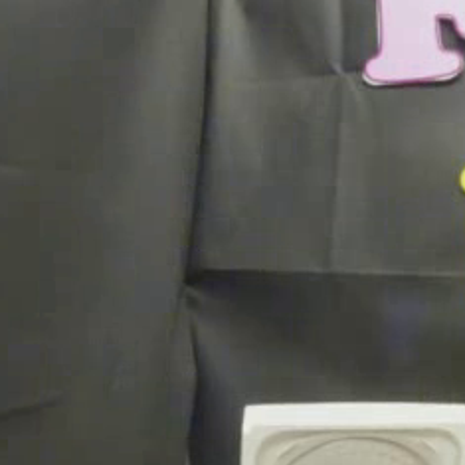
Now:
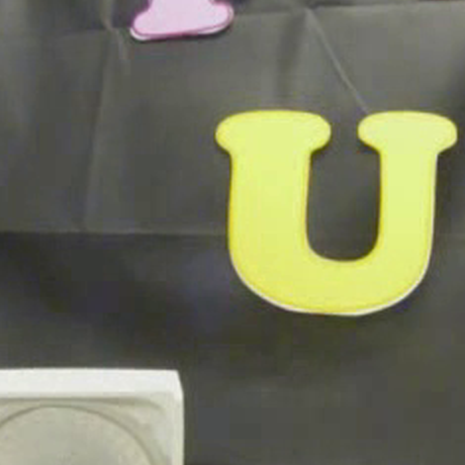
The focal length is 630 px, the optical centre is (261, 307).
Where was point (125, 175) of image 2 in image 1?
[372, 215]
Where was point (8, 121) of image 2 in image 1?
[244, 161]
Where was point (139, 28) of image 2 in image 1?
[372, 74]
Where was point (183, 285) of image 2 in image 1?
[425, 324]
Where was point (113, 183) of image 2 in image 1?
[357, 224]
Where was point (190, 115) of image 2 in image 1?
[429, 160]
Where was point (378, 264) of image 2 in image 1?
out of view
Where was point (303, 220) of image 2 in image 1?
out of view
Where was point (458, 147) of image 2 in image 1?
out of view
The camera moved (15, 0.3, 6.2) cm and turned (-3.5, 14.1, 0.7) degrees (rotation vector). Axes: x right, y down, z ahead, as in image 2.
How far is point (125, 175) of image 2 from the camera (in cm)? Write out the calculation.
Same point in image 1: (372, 215)
Lens distortion: too large to triangulate
Depth by eye ~ 101.2 cm
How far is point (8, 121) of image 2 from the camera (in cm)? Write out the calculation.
Same point in image 1: (244, 161)
Lens distortion: too large to triangulate
Depth by eye ~ 108.8 cm
